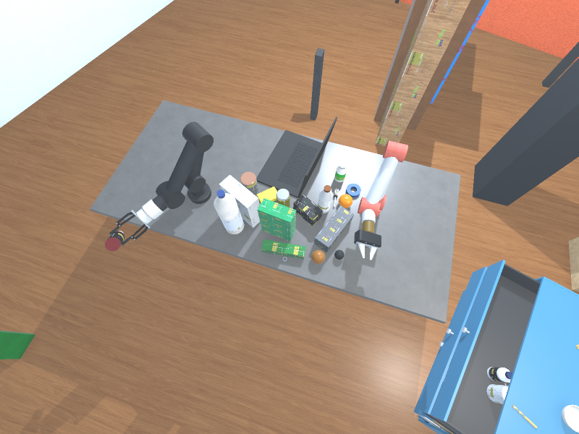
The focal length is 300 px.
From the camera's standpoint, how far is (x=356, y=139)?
8.786 feet

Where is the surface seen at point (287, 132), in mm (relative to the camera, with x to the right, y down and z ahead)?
(-10, -458, 1625)

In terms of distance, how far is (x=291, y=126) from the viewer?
2746 mm

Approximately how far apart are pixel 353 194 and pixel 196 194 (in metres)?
0.753

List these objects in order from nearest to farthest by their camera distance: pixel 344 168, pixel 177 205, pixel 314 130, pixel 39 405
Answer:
pixel 177 205 → pixel 344 168 → pixel 39 405 → pixel 314 130

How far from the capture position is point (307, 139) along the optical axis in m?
1.603

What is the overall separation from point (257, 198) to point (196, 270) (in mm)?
1193

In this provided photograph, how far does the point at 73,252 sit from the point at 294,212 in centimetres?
197.9

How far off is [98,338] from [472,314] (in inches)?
88.94

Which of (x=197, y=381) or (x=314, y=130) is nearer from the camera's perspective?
(x=197, y=381)

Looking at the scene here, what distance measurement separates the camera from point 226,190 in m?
1.248

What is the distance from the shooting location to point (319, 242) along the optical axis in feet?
4.301

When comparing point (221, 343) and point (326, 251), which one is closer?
point (326, 251)

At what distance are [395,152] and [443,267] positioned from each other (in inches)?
22.35

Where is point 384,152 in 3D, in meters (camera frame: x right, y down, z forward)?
(0.374, -0.252, 1.174)

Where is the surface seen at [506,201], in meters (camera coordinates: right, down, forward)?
(1.702, -0.122, 2.338)

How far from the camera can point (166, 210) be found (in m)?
1.444

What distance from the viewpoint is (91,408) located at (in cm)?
182.4

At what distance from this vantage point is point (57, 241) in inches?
89.93

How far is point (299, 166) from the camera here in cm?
153.1

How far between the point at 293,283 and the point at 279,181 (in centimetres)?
92.1

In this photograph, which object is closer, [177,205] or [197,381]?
[177,205]

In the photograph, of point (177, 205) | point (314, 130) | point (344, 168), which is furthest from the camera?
point (314, 130)
